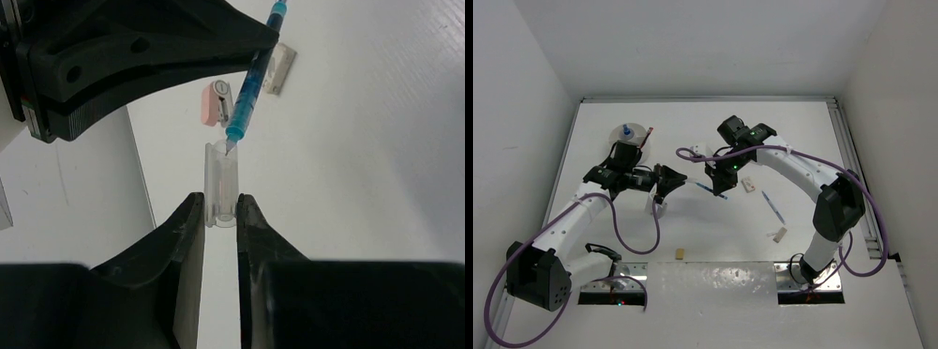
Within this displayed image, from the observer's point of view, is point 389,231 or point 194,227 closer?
point 194,227

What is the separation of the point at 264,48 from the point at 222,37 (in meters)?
0.025

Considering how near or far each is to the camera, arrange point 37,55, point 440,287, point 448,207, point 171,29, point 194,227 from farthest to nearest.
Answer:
1. point 448,207
2. point 171,29
3. point 37,55
4. point 194,227
5. point 440,287

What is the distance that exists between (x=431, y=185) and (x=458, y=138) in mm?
41

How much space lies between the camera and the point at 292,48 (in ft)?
1.332

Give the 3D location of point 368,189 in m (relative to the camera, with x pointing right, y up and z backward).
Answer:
(0.123, -0.014, -0.331)

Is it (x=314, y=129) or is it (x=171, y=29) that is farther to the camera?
(x=314, y=129)

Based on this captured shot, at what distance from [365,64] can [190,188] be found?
1.144 ft

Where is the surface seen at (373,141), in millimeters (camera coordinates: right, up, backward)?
(126, 30, -325)

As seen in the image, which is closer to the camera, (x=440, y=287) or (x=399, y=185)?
(x=440, y=287)

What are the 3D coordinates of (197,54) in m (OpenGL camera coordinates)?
(-0.018, 0.060, -0.183)

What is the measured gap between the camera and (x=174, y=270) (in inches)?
3.05

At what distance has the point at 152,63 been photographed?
17.4cm

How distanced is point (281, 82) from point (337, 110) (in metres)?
0.089

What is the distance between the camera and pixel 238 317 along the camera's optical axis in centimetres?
49.2

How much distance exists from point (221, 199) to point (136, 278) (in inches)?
3.27

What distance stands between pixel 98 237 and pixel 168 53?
0.613 meters

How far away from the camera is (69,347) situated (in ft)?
0.125

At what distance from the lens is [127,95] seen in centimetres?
18.2

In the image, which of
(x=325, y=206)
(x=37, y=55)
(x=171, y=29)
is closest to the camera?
(x=37, y=55)

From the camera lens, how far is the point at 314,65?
0.380 metres

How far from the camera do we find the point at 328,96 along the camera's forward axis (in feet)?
1.200

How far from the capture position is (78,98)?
16.2cm
